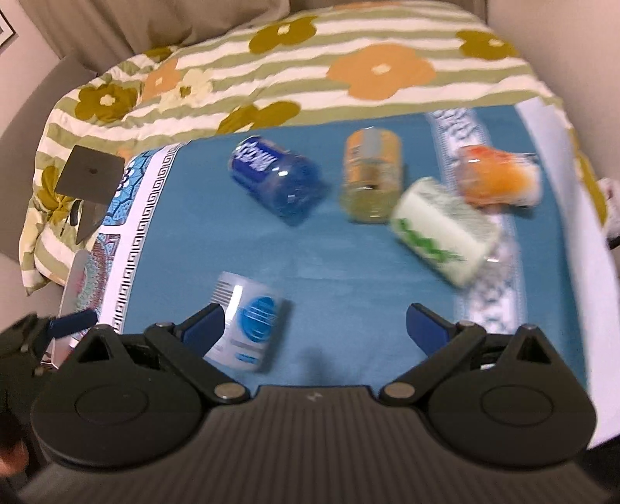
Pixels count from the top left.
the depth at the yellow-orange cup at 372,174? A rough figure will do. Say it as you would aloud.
twenty-five centimetres
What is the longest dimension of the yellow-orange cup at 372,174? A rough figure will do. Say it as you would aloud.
ten centimetres
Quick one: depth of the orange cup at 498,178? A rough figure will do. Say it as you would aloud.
twenty-two centimetres
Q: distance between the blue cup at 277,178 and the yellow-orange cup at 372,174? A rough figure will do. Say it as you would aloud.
nine centimetres
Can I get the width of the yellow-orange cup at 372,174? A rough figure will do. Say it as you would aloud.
six centimetres
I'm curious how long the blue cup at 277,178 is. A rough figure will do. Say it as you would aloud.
eleven centimetres
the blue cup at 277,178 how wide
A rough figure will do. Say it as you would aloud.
six centimetres
